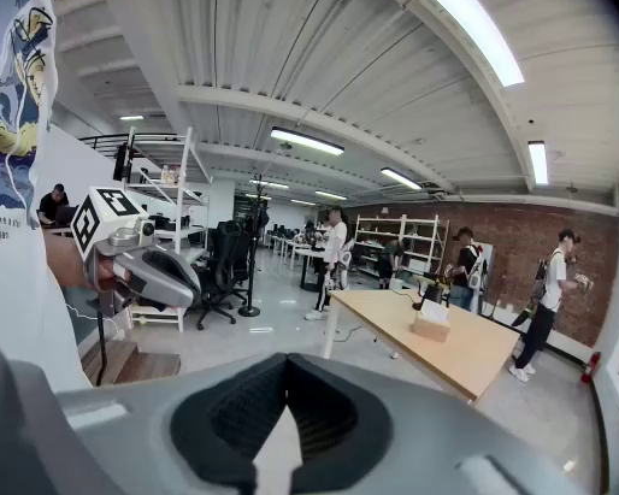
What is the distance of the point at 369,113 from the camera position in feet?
7.236

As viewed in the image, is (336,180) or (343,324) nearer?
(343,324)

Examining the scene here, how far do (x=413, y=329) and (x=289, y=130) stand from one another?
2720mm

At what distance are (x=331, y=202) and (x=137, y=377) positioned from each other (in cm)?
577.1

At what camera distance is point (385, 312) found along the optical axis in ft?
3.180

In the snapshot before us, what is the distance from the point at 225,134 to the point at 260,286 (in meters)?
3.044

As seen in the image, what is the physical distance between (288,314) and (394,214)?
187.76 inches

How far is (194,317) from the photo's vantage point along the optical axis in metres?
1.749

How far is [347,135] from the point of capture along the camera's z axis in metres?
2.571

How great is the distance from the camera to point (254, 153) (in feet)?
12.424

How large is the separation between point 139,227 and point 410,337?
0.954 m

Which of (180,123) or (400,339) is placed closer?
(400,339)

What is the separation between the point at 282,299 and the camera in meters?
2.804

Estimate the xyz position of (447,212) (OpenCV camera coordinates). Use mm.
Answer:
(3493, -924, 4106)

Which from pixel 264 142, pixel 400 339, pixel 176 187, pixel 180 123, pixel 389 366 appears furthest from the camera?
pixel 264 142

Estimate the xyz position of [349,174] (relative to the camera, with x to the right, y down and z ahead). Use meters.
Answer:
(1.112, -1.996, 4.818)

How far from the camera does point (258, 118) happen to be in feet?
8.335

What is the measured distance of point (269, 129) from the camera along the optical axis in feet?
9.479

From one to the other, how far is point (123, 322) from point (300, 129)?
3.649 metres

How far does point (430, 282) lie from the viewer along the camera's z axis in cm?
238.5

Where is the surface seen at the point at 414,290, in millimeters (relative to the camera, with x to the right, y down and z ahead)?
(994, 388, 1578)

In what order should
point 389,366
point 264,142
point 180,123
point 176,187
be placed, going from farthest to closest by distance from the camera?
point 264,142
point 180,123
point 389,366
point 176,187

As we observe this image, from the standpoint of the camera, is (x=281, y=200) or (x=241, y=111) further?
(x=281, y=200)
